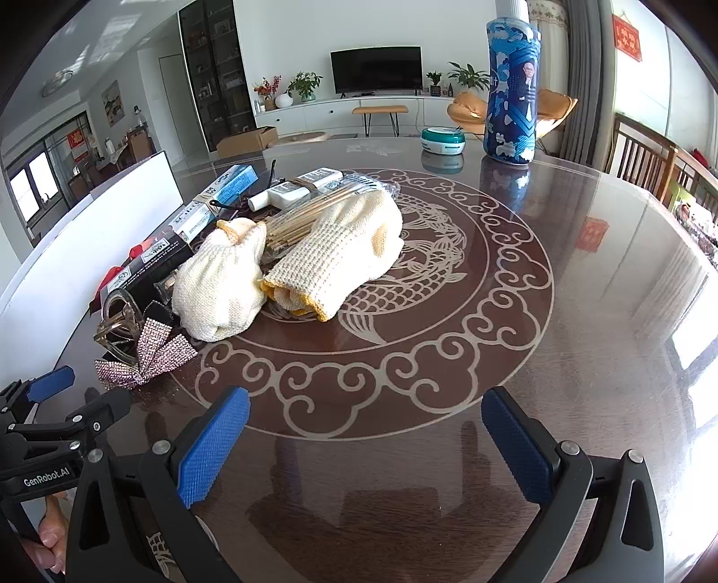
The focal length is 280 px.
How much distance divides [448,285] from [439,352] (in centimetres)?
5.5

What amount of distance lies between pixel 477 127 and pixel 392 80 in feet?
4.336

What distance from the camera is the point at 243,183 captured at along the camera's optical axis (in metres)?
0.277

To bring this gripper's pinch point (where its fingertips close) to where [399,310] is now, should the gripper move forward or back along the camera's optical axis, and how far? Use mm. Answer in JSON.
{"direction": "forward", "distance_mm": 44}

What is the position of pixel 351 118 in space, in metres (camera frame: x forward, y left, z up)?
(2.283, 0.129, 1.890)

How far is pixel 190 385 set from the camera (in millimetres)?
146

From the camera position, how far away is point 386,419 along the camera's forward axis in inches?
5.02

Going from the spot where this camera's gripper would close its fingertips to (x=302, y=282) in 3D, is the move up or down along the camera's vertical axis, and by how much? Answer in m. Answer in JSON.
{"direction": "up", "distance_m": 0.051}

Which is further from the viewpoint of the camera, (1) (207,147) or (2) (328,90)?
(1) (207,147)

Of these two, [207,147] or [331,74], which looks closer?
[331,74]

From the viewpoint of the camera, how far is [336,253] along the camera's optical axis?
0.160m

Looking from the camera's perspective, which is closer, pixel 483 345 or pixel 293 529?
pixel 293 529

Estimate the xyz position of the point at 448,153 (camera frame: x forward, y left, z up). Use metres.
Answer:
(0.371, -0.134, 0.243)

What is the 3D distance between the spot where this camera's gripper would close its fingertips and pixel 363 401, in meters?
0.013

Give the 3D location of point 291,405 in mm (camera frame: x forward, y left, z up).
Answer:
(136, 38, -52)

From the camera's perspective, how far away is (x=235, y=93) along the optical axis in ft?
7.327

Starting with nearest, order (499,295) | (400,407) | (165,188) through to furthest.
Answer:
1. (400,407)
2. (499,295)
3. (165,188)

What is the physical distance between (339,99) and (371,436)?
294.8 cm

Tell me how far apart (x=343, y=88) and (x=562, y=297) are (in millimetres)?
3030

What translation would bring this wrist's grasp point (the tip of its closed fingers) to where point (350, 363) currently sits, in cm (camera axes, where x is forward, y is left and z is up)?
(2.2, 0.8, 0.6)

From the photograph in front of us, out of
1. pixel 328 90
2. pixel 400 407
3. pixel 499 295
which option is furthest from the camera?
pixel 328 90

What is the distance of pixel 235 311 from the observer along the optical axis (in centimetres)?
15.2

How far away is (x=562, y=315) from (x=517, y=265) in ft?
0.182

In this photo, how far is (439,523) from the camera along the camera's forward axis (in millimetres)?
91

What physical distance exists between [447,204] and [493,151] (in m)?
0.201

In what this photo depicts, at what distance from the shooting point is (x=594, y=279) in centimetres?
17.7

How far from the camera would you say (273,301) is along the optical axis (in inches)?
7.40
